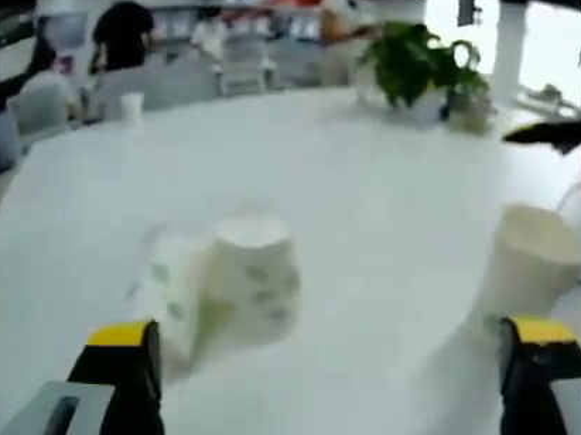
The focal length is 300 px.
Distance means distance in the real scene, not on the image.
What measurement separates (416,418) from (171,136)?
70.6 cm

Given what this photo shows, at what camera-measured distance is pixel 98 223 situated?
0.34 meters

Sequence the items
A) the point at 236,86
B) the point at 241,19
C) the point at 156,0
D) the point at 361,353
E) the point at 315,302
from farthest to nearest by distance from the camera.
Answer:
1. the point at 241,19
2. the point at 156,0
3. the point at 236,86
4. the point at 315,302
5. the point at 361,353

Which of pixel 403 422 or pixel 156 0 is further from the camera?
pixel 156 0

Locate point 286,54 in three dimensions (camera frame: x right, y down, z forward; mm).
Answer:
(-83, -1839, 3063)

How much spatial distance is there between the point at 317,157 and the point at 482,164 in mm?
355

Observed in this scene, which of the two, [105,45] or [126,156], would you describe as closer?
[126,156]

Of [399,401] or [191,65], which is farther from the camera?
[191,65]

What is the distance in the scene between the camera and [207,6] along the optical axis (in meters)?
3.98

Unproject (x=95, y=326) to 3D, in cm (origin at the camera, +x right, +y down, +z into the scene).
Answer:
(-16.9, 9.6, 20.7)

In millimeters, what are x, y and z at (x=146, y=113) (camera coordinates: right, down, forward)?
(-520, -353, 936)

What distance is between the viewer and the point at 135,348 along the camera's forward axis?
0.09 metres

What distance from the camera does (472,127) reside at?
749 millimetres

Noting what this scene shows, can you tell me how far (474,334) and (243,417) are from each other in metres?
0.18

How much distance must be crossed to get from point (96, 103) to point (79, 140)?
80.21 inches

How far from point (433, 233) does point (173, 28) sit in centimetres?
510.9

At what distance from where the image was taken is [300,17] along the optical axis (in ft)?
15.07

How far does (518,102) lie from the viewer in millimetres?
2470

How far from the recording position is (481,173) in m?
0.49

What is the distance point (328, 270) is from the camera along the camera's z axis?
281mm

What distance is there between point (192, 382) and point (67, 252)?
9.31 inches

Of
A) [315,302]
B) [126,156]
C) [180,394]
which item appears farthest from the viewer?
[126,156]

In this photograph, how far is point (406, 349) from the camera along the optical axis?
199 mm
